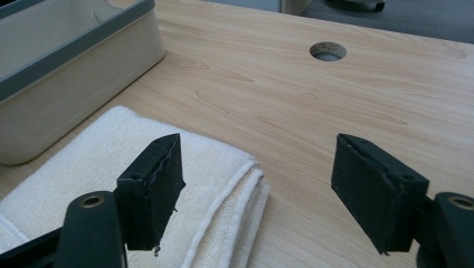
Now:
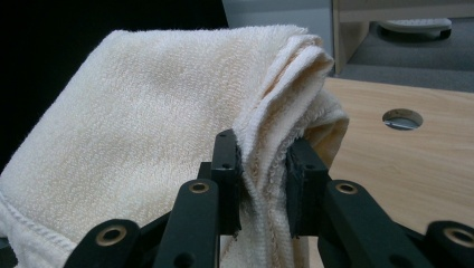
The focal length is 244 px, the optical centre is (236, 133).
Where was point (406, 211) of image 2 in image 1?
[318, 133]
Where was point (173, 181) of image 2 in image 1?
out of view
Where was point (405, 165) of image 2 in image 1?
[323, 92]
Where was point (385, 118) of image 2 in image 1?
[312, 51]
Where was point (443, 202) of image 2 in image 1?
[352, 124]
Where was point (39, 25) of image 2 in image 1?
out of view
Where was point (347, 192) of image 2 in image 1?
on the gripper
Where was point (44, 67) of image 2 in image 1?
out of view
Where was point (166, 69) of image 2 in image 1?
out of view
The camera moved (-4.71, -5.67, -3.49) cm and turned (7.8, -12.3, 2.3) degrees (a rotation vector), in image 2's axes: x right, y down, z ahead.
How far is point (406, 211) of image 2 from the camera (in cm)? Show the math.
Same point in image 1: (318, 133)
Lens distortion: small
Corrected for the turn = (318, 133) rotated by (-7.8, 12.3, -2.3) degrees = (384, 163)
Shift in y = 163 - 211 = -48 px
Pixels from centre = 163 - 133 = 30 px
Depth = (focal length × move down - pixels from centre × move ahead) / shift = (244 × (-5.67) - 30 × (-3.49)) / (-48) = (-1383.48 - (-104.7)) / (-48) = -1278.78 / (-48) = 26.6 cm
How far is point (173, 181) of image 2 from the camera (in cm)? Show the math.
Same point in image 1: out of view, so can't triangulate
Depth by eye ≈ 8.8 cm
